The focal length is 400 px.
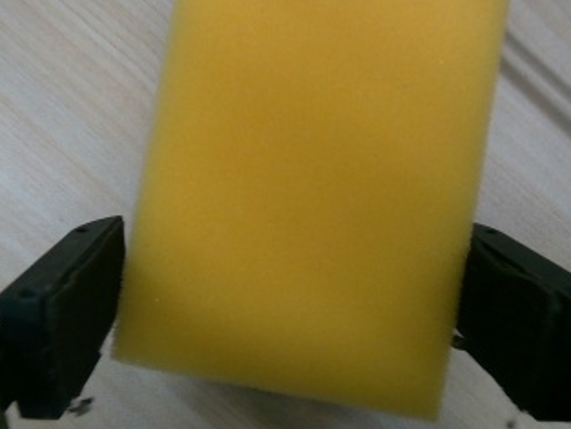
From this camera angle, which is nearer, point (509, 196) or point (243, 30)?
point (243, 30)

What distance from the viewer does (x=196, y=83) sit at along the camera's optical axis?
0.252ft

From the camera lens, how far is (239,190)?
77 mm

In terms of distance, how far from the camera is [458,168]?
0.262ft

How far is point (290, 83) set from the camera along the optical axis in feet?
0.256

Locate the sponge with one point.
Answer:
[316, 196]

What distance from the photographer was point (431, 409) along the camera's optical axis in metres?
0.080

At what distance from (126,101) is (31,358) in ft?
0.256

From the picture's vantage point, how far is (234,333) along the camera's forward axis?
0.077m

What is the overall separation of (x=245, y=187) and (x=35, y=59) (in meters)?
0.085

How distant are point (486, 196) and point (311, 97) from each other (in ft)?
0.239

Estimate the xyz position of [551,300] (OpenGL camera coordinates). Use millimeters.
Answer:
(42, -14, -67)

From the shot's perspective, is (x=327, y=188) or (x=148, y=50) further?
(x=148, y=50)

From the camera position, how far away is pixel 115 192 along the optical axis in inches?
4.40

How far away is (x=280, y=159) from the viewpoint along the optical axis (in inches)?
3.06

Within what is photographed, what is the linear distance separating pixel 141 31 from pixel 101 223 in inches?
2.51

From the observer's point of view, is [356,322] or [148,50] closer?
[356,322]

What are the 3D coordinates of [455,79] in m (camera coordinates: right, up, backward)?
(0.032, 0.026, -0.080)
